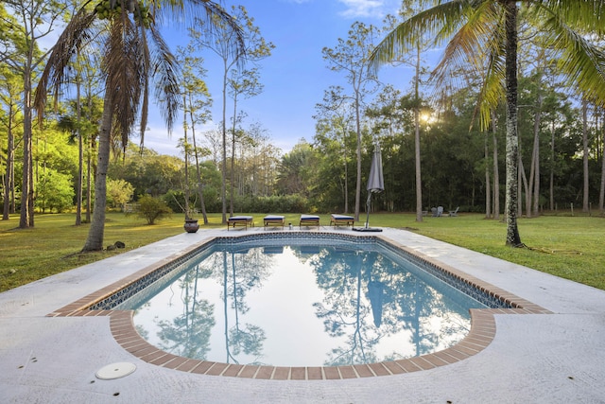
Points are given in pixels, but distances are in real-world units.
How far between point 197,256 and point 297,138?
36893 millimetres

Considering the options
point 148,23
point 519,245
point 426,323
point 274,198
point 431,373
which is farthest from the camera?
point 274,198

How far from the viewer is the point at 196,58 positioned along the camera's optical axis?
49.8 ft

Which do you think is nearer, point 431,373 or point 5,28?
point 431,373

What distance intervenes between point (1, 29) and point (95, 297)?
44.6 feet

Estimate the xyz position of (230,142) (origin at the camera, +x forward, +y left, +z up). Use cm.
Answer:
(2422, 536, 442)

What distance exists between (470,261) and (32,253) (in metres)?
9.43

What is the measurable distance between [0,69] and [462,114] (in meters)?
23.2

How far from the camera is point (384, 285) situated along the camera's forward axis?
5715 mm

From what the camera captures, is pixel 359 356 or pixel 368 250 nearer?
pixel 359 356

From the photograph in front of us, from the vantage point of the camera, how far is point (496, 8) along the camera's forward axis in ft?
22.3

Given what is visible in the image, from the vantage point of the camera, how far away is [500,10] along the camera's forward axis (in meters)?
6.88

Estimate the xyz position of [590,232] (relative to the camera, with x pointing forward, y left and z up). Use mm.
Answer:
(10961, -9664, -1016)

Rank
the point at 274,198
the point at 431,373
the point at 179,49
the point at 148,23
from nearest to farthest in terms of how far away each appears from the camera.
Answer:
the point at 431,373 → the point at 148,23 → the point at 179,49 → the point at 274,198

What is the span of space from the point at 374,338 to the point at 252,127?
25.6 metres

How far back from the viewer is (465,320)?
12.4 feet

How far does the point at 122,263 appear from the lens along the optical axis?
6.11m

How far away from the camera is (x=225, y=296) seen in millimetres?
5164

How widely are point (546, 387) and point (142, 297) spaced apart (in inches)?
185

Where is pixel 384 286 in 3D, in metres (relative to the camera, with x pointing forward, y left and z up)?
(5.66, -1.42, -1.46)

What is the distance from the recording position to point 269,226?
1366 cm

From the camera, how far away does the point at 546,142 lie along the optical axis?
69.7 feet

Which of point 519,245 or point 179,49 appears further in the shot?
point 179,49
